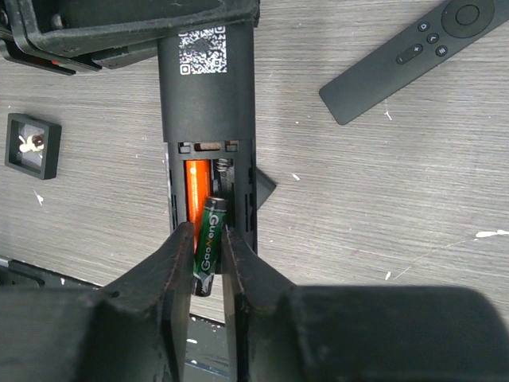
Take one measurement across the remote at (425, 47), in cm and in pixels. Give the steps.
True size ≈ 3.8 cm
Endpoints: (411, 25), (437, 65)
Size in the image = √((437 - 411)² + (65 - 25)²) = 48 px
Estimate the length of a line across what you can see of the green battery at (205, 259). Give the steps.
True size ≈ 4.2 cm
Endpoints: (199, 295), (218, 198)
Size in the image = √((218 - 199)² + (295 - 198)²) = 99 px
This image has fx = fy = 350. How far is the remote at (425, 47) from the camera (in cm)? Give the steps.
Depth = focal length × true size / size in the image = 350 × 3.8 / 48 = 27.7 cm
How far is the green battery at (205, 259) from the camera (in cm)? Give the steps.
Depth = focal length × true size / size in the image = 350 × 4.2 / 99 = 14.8 cm
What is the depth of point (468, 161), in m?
0.279
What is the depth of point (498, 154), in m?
0.271
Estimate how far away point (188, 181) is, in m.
0.149
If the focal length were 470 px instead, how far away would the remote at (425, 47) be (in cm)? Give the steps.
Depth = focal length × true size / size in the image = 470 × 3.8 / 48 = 37.2 cm
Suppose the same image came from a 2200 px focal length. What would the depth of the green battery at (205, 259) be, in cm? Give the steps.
Depth = focal length × true size / size in the image = 2200 × 4.2 / 99 = 93.3 cm
